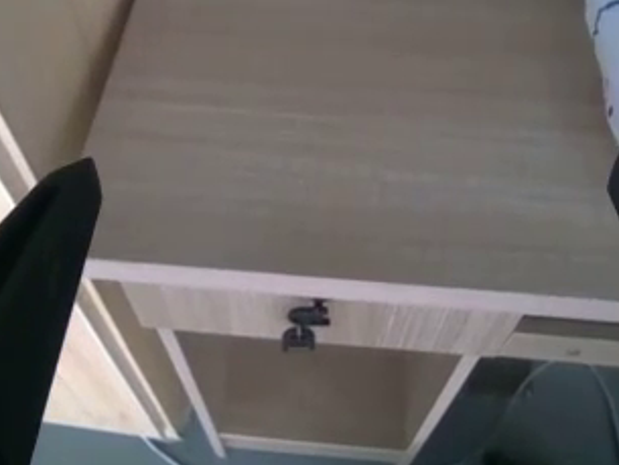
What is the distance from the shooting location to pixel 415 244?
0.427 metres

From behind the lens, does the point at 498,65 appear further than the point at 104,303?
No

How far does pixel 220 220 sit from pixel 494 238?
176mm

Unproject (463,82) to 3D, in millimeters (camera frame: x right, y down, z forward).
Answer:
(116, -113, 502)

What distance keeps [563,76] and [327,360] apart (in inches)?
23.77

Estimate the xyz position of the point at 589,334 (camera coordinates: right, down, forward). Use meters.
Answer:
(0.208, 0.075, 0.507)

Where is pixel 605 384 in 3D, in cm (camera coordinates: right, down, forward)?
(47.8, 24.5, 110.5)

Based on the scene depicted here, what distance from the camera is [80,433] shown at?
41.25 inches

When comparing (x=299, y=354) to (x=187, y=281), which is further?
(x=299, y=354)

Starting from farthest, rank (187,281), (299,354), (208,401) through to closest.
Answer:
(299,354)
(208,401)
(187,281)

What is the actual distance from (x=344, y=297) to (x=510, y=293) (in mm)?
102

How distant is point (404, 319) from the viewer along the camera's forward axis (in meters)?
0.490

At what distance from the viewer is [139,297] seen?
0.496 m

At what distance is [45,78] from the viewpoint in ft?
1.426

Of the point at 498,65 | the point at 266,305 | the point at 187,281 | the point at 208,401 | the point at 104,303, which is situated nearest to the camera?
the point at 187,281

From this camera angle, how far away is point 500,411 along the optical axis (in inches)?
42.41

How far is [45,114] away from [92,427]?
2.362 ft

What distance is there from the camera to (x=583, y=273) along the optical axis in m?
0.421

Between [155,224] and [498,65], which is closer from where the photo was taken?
[155,224]

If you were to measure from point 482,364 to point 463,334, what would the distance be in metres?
0.648

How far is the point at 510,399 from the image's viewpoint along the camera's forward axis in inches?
42.81

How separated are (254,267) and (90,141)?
0.506 feet

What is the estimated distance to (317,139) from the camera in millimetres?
467
